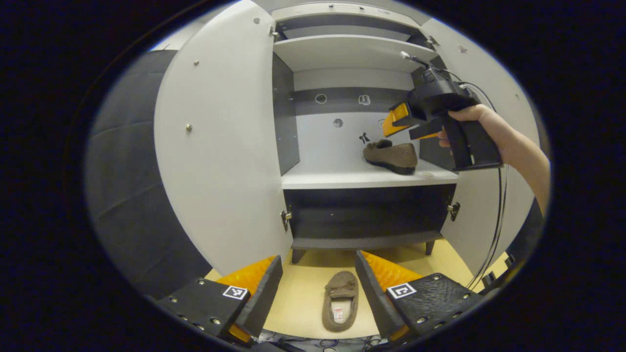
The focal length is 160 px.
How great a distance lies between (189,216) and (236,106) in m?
0.177

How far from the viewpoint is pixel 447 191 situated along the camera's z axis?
13.92 inches

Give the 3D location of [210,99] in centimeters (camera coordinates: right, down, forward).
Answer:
(-12.2, -10.6, 13.3)

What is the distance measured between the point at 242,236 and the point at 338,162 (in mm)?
458

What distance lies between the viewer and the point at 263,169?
277 millimetres

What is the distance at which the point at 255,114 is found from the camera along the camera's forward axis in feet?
0.786

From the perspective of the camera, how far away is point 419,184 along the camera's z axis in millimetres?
310

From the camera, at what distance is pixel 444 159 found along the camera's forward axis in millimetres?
354

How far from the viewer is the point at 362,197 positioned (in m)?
0.612

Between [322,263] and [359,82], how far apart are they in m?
0.750

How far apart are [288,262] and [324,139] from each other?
20.55 inches

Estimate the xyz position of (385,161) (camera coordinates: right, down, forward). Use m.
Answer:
(0.200, -0.051, 0.397)

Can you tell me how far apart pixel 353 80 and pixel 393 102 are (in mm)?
177

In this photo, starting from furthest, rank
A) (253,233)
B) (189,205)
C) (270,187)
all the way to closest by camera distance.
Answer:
1. (270,187)
2. (253,233)
3. (189,205)

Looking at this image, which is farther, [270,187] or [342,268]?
[342,268]

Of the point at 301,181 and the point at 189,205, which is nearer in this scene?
the point at 189,205

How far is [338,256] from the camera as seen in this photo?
48.5cm

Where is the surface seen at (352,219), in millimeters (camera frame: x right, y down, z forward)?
(144, 173, 536)

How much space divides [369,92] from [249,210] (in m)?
0.573

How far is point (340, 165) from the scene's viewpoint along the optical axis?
52.2 centimetres

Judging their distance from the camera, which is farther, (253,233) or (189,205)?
(253,233)

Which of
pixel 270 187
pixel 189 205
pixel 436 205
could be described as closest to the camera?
pixel 189 205

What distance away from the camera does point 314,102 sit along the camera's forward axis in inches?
20.62
